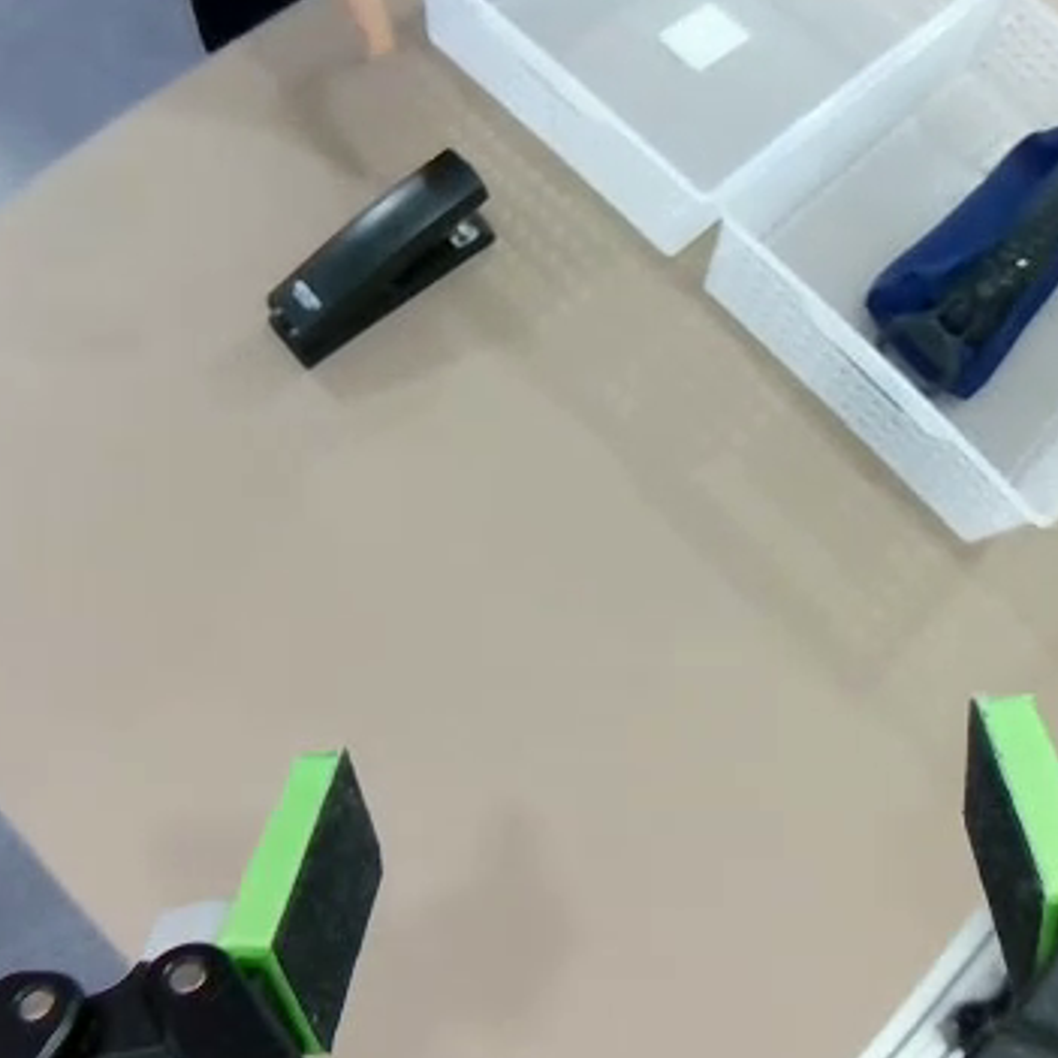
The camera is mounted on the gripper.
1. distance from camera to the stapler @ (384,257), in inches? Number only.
19.1
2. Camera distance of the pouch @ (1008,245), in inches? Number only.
19.4
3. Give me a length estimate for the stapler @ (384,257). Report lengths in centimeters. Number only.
11.8
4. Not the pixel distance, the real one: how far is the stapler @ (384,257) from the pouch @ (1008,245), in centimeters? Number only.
29.4
